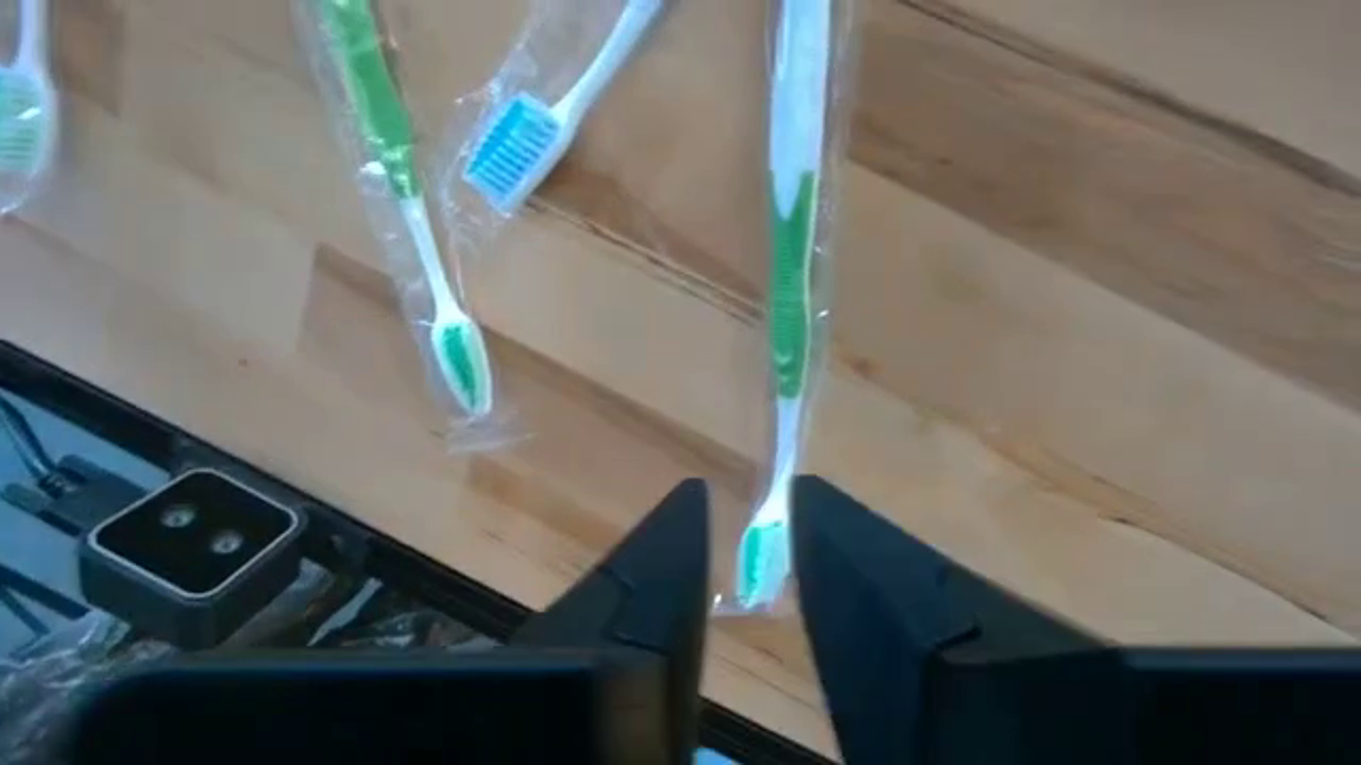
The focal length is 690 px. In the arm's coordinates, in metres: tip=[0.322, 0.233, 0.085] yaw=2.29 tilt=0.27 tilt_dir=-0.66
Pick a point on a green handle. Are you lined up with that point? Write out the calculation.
Green handle: at (792, 230)
Spot straight below the gripper: (820, 323)
Offset right in the image ≈ -0.009 m
Offset up in the image ≈ 0.026 m
Image right, in the arm's axes = (cos(yaw), sin(yaw)) = (cos(2.29), sin(2.29)) = (-0.659, 0.752)
Image up, in the arm's axes = (-sin(yaw), cos(yaw)) = (-0.752, -0.659)
Move = offset right × image right + offset up × image up = -0.009 × (-0.659, 0.752) + 0.026 × (-0.752, -0.659) = (-0.014, -0.024) m
New position = tip + move = (0.322, 0.233) + (-0.014, -0.024) = (0.308, 0.209) m
Distance to move = √((-0.014)² + (-0.024)²) = 0.028 m
Lined up (within 0.02 m)? 0.028 ≥ 0.02, so no
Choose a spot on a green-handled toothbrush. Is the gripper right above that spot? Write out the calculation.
Green-handled toothbrush: at (800, 83)
Spot straight below the gripper: (820, 323)
Offset right in the image ≈ -0.009 m
Offset up in the image ≈ 0.061 m
Image right, in the arm's axes = (cos(yaw), sin(yaw)) = (cos(2.29), sin(2.29)) = (-0.659, 0.752)
Image up, in the arm's axes = (-sin(yaw), cos(yaw)) = (-0.752, -0.659)
Move = offset right × image right + offset up × image up = -0.009 × (-0.659, 0.752) + 0.061 × (-0.752, -0.659) = (-0.040, -0.047) m
New position = tip + move = (0.322, 0.233) + (-0.040, -0.047) = (0.282, 0.186) m
Distance to move = √((-0.040)² + (-0.047)²) = 0.062 m
Lined up (within 0.02 m)? 0.062 ≥ 0.02, so no
